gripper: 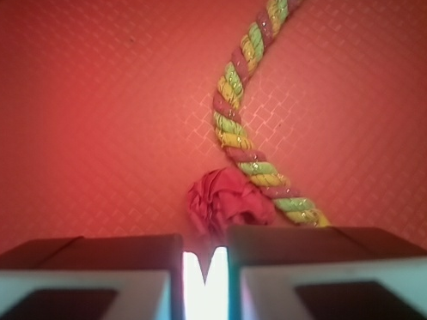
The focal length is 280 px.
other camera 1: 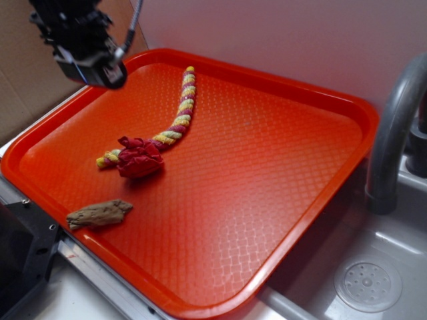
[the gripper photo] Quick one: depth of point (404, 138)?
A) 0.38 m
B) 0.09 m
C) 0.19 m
C)
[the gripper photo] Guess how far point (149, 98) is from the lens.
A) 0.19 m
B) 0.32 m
A)
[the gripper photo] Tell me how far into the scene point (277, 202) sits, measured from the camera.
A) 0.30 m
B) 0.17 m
B)
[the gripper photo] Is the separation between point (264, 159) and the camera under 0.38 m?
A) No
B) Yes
B)
